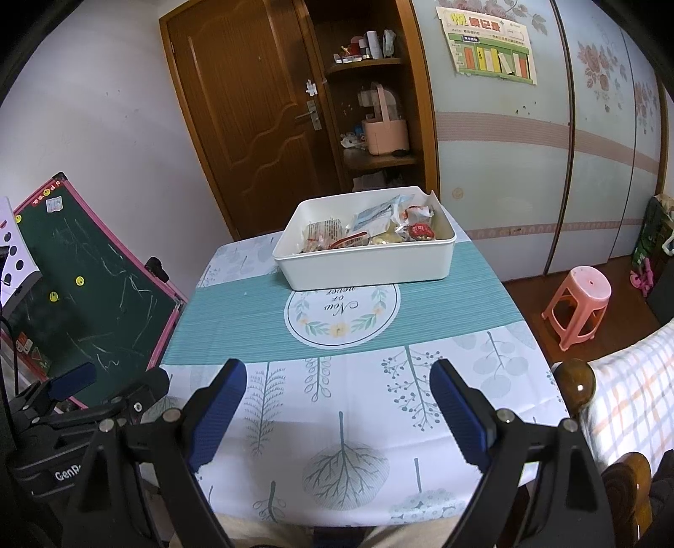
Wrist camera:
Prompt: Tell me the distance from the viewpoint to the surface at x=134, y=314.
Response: 60.1 centimeters

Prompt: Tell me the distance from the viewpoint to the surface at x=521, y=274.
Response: 118.9 centimeters

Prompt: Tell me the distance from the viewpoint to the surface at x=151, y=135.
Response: 90.3 centimeters

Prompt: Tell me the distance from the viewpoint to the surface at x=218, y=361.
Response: 39.8 centimeters

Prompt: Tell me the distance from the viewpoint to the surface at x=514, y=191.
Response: 88.4 centimeters

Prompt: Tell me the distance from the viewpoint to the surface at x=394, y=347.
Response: 35.2 centimeters

